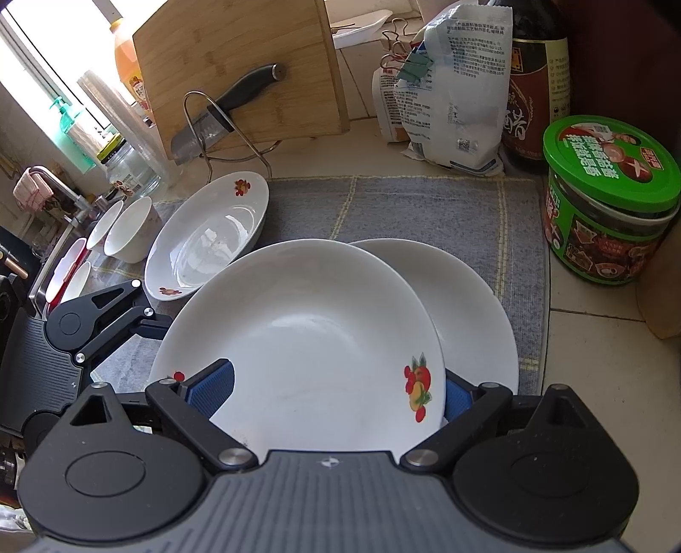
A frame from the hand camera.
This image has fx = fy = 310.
Query: Does the spot at (268, 394) or the spot at (270, 228) sit farther from the camera? Return JSON.
Result: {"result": "spot at (270, 228)"}
Query: Compute the depth of the spot at (593, 249) in camera coordinates. Use millimetres. Return JSON.
Result: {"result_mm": 141}
Query: Distance of the spot at (456, 204) from the lens in millimetres? Return JSON.
Result: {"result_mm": 243}
Query: How far apart are the spot at (375, 390) and the spot at (105, 297) in real space, point to point in millimetres? Return JSON.
Result: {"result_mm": 198}
